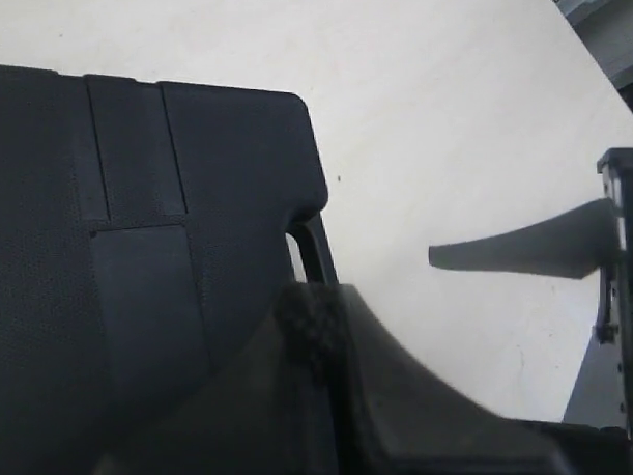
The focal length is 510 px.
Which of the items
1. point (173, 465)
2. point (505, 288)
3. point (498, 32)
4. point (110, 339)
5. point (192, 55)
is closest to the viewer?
point (173, 465)

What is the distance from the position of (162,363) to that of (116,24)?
23.2cm

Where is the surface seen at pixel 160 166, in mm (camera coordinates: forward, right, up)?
(269, -83, 38)

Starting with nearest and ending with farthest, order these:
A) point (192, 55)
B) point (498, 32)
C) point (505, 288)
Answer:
point (192, 55)
point (505, 288)
point (498, 32)

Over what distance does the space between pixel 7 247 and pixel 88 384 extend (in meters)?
0.067

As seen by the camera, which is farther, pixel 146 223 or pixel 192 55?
pixel 192 55

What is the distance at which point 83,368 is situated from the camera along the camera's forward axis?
222mm

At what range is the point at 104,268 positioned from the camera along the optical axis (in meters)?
0.239

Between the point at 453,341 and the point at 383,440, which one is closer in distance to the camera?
the point at 383,440

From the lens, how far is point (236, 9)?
0.400 meters

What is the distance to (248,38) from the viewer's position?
0.396m

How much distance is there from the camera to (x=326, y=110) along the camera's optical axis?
41.6 cm

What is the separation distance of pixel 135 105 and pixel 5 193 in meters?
0.081

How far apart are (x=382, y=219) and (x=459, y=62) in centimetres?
24.4

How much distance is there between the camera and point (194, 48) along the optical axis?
36.5 centimetres

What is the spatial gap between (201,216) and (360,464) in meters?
0.235

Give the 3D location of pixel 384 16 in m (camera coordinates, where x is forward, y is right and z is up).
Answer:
(0.501, 0.068, 0.221)

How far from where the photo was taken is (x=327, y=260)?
0.350 m

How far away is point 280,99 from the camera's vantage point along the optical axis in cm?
33.5

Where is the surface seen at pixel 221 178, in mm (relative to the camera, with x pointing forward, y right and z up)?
(289, -54, 33)

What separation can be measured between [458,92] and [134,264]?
1.315ft

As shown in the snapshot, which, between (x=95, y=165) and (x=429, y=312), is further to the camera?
(x=429, y=312)

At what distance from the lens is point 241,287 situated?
278mm
